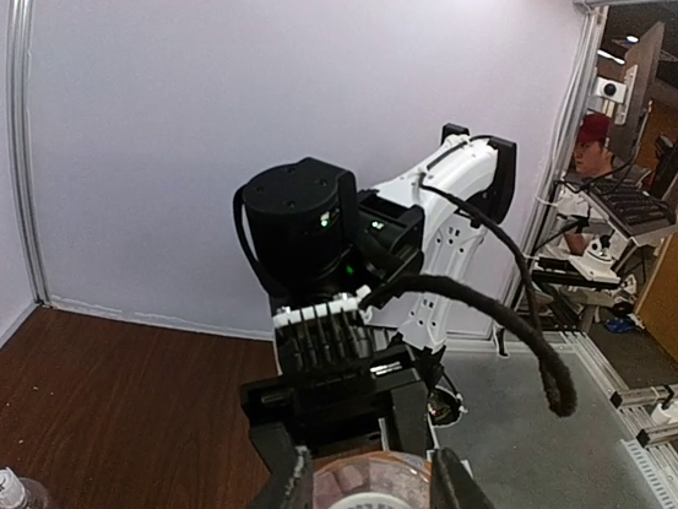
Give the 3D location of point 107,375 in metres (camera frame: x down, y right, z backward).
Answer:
(0.203, -0.394, -0.605)

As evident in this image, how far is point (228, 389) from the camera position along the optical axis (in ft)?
2.098

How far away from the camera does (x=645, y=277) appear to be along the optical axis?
8.936ft

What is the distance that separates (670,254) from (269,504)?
323.5 centimetres

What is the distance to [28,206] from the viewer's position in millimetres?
677

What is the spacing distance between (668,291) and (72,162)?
3256 mm

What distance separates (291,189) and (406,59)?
1.582 ft

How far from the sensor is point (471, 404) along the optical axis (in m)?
0.671

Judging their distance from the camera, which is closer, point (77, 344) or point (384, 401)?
point (384, 401)

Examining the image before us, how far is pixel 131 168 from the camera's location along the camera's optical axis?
0.674 m

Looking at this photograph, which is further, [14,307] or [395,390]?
[14,307]

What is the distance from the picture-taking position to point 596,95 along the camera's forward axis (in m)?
0.606

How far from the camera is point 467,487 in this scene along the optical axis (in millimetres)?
70

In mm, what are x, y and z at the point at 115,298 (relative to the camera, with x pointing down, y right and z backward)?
(92, -473, -784)

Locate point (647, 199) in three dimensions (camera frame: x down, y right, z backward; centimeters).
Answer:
(-12.5, 69.3, -74.1)

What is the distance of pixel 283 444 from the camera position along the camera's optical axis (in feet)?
0.623

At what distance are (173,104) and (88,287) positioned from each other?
434mm

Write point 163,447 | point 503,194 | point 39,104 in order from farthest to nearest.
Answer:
point 39,104
point 163,447
point 503,194

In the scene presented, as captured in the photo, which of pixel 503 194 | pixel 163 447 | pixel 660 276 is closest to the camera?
pixel 503 194

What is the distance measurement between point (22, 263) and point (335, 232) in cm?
80.4

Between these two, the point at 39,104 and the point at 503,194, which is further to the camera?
the point at 39,104

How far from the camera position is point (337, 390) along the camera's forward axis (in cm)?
20.1

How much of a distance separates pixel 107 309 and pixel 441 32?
0.820 m
